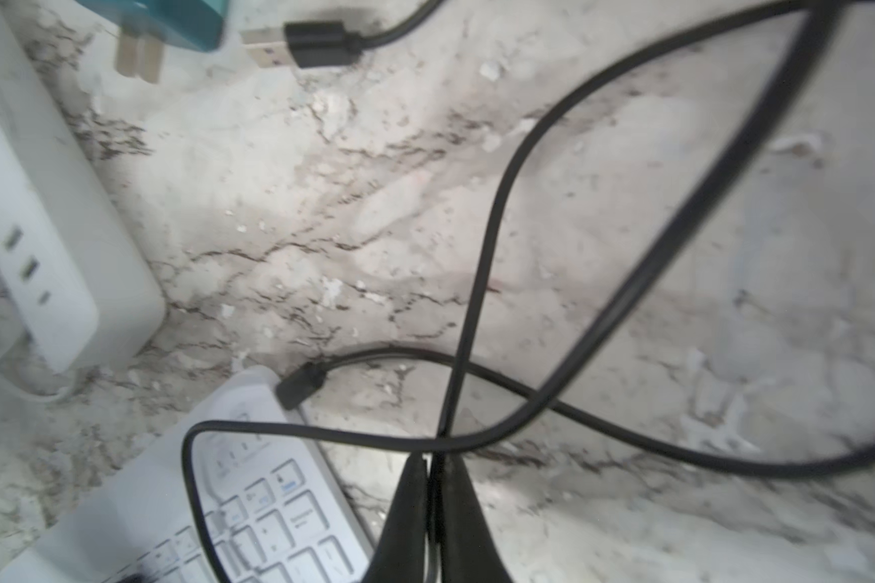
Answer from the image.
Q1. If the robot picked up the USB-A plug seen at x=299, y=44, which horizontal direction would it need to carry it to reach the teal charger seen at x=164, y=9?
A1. left

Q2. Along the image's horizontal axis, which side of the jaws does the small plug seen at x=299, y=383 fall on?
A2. left

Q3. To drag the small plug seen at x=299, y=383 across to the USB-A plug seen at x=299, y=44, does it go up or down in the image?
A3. up

